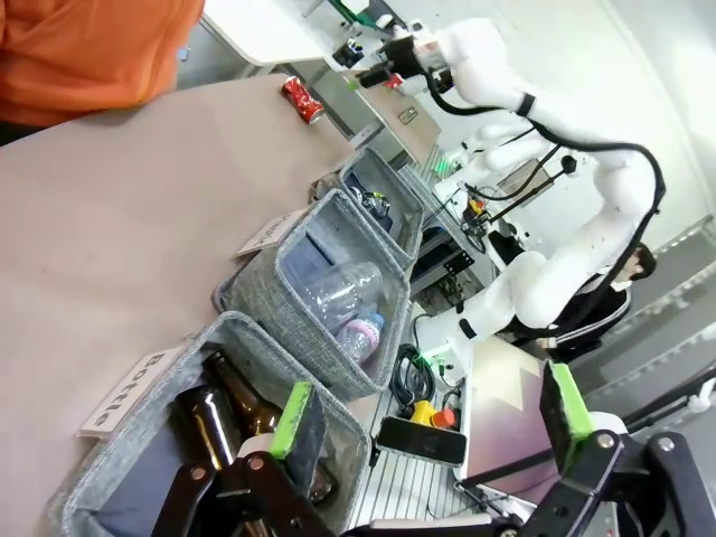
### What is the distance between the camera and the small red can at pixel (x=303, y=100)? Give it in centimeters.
92.1 centimeters, roughly.

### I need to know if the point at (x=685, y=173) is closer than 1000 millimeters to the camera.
No

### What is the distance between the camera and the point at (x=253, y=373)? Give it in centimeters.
Somewhere near 42.9 centimeters.

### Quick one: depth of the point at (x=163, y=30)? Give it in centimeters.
It's about 44.0 centimeters away.

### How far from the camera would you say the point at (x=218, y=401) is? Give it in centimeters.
37.7 centimeters from the camera.

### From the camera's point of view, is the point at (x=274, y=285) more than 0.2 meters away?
Yes

